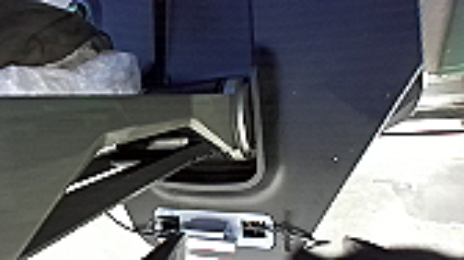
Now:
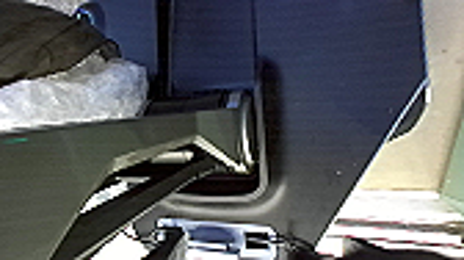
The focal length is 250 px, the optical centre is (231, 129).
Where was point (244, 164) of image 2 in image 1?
[241, 151]
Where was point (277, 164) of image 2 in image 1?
[274, 152]
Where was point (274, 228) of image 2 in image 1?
[272, 216]
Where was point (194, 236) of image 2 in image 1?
[191, 225]
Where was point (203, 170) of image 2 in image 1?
[200, 154]
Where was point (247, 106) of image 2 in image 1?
[244, 93]
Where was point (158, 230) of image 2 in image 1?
[156, 219]
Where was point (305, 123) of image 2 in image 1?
[302, 110]
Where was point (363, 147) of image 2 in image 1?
[360, 134]
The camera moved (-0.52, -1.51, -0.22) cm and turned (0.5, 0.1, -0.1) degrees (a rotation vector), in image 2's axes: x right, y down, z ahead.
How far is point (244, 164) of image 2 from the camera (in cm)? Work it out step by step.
In image 1: (241, 151)
Lens distortion: small
Without the rotation = (241, 151) rotated by (-0.5, -0.1, 0.1) degrees = (241, 153)
Shift in y = 153 − 164 = -11 px
Pixels from centre = 153 − 129 = 24 px
Depth = (focal length × move down − pixels from centre × move ahead) ÷ shift = (250 × (-1.51) − 24 × (-0.22)) ÷ (-11) = (-377.5 − (-5.28)) ÷ (-11) = -372.22 ÷ (-11) = 33.8 cm
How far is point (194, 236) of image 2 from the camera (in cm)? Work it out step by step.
In image 1: (191, 225)
Lens distortion: small
Without the rotation = (191, 225) rotated by (-0.5, -0.1, 0.1) degrees = (190, 227)
Shift in y = 227 − 236 = -9 px, too small to triangulate
Depth ≈ 46.3 cm
